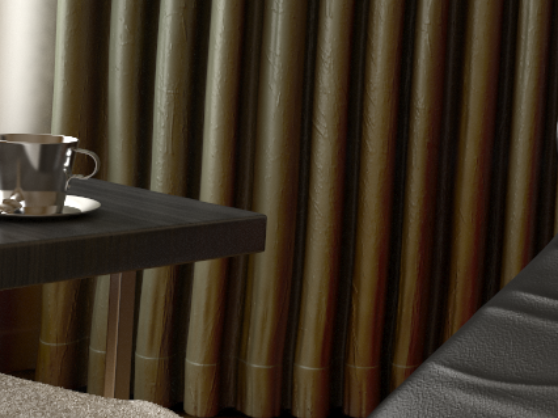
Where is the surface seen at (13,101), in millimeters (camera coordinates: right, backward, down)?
(-496, -2253, -206)

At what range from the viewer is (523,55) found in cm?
213

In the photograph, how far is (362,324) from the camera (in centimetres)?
219

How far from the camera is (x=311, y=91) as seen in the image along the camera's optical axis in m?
2.18

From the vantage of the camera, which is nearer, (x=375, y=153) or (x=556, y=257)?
(x=556, y=257)

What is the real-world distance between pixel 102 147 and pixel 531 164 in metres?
0.82

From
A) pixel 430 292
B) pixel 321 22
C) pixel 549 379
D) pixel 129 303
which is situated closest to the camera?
pixel 549 379

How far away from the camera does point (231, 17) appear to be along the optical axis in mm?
2099

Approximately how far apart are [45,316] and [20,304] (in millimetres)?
87

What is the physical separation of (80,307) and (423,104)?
76cm

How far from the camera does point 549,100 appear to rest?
2191mm

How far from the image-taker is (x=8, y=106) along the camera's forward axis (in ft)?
7.35

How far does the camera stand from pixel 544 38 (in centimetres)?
211

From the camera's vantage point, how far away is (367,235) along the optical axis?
216 cm

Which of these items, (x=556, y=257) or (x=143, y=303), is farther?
(x=143, y=303)

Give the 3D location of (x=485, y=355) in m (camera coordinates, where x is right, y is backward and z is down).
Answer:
(0.21, -1.18, 0.15)

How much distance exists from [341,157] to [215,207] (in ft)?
2.53

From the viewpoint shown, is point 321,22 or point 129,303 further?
point 321,22

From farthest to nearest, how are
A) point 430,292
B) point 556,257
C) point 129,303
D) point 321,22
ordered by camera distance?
point 430,292 > point 321,22 > point 129,303 > point 556,257

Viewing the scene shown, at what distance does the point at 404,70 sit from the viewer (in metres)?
2.20

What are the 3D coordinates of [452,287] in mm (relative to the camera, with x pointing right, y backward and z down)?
(332, -2220, 151)

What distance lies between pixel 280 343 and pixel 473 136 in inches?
20.6

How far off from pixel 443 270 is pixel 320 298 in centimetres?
27
